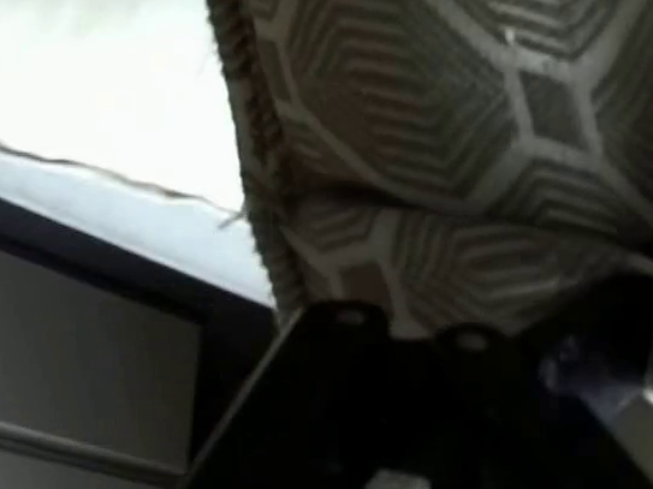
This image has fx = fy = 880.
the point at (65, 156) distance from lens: 22.5 inches
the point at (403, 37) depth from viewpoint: 6.0 inches
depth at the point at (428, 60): 6.0 inches
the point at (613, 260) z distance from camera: 5.9 inches
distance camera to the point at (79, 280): 57.2 inches
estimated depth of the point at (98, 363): 54.5 inches
